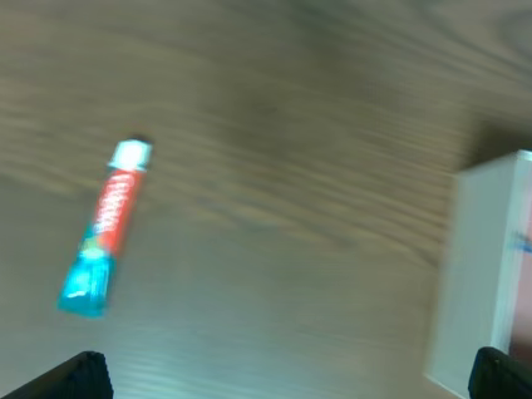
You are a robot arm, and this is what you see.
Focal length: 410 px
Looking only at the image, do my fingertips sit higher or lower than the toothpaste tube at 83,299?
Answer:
In the image, the fingertips appear lower than the toothpaste tube at 83,299.
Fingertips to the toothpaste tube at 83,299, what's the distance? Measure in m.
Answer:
Around 0.279 meters to the toothpaste tube at 83,299.
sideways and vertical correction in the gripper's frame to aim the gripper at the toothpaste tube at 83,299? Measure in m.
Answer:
You'd move 0.157 meters left and 0.123 meters down.
